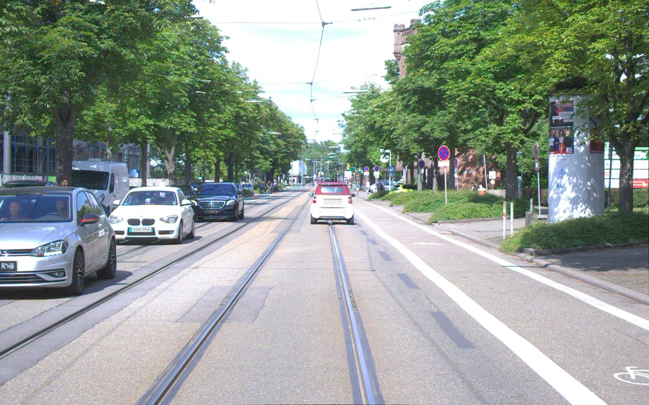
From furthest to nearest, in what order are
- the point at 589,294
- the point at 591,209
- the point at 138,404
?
1. the point at 591,209
2. the point at 589,294
3. the point at 138,404

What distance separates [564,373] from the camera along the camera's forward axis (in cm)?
934

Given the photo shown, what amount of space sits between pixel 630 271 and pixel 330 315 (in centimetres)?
883

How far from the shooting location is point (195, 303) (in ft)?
46.6

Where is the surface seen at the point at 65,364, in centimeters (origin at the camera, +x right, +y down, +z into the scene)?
(-211, 136, 953)

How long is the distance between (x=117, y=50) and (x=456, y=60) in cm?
1452

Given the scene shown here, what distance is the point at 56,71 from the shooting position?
35903mm

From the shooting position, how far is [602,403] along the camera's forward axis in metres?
8.10

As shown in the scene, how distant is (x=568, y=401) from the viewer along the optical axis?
26.6 ft

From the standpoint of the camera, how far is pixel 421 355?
395 inches

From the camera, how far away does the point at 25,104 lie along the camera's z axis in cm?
3594

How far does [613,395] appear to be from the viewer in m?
8.37

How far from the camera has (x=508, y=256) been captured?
978 inches

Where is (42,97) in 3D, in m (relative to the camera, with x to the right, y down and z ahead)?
(-9.15, -3.29, 37.82)

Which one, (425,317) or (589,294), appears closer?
(425,317)

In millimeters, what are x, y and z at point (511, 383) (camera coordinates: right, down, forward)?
(1432, 1394, 8740)

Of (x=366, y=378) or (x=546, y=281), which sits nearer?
(x=366, y=378)

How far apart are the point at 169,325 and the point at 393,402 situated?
15.0 feet

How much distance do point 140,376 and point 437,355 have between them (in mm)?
2663

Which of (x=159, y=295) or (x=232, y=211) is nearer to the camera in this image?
(x=159, y=295)

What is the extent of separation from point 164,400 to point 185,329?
3.71 meters

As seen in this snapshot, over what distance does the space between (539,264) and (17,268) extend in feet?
37.7

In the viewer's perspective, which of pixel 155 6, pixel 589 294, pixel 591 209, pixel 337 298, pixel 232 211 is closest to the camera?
pixel 337 298
